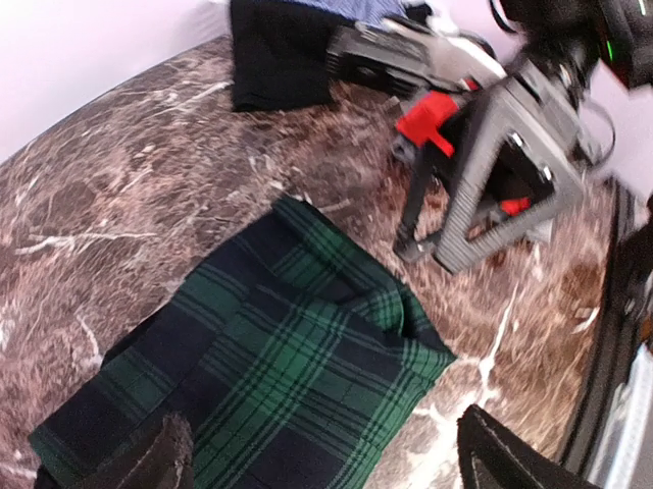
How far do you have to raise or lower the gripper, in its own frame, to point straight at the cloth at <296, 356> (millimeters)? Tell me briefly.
The gripper should go 62mm down.

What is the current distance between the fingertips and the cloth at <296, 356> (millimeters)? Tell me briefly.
The cloth at <296, 356> is 121mm away.

